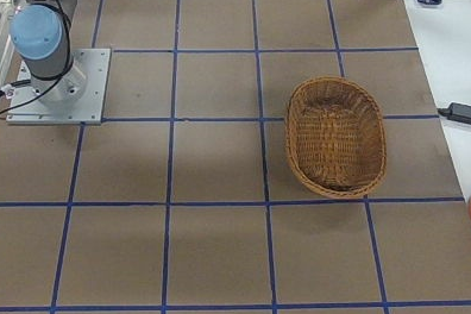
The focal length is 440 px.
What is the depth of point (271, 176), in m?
1.098
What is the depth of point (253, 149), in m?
1.138
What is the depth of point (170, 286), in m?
0.971
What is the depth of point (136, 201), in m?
1.066
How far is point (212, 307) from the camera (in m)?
0.945
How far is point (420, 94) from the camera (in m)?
1.215
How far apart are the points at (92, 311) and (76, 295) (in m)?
0.051
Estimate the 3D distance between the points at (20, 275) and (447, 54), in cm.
136.7
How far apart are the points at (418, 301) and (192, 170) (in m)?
0.589
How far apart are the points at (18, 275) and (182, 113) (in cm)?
55.5
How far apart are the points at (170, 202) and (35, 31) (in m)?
0.513
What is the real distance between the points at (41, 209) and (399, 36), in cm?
112.0
